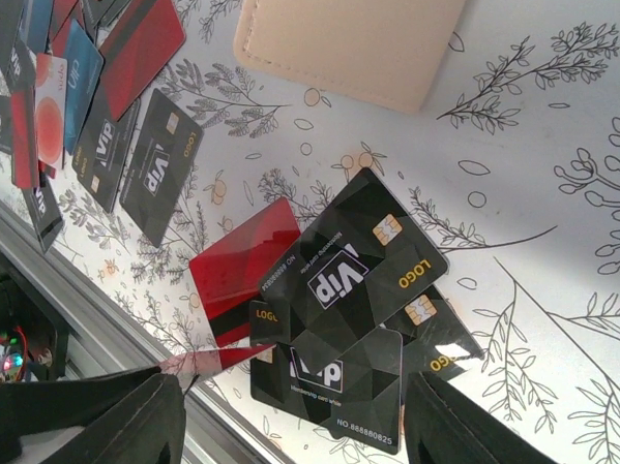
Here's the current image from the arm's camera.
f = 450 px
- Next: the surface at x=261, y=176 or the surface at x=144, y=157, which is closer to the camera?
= surface at x=261, y=176
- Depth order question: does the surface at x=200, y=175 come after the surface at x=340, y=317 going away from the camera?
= yes
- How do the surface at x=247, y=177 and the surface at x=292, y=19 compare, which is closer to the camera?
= surface at x=292, y=19
